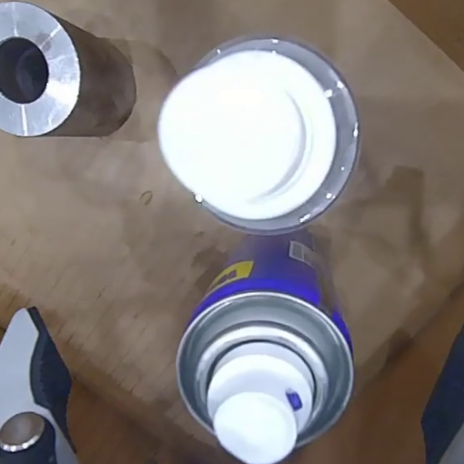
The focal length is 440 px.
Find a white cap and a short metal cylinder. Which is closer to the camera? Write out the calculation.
White cap: pixel (275, 129), depth ≈ 9.2 cm
Short metal cylinder: pixel (36, 75), depth ≈ 14.8 cm
Depths: 9.2 < 14.8
Closer to the camera: white cap
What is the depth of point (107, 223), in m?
0.201
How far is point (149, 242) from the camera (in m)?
0.203
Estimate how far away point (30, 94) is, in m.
0.144
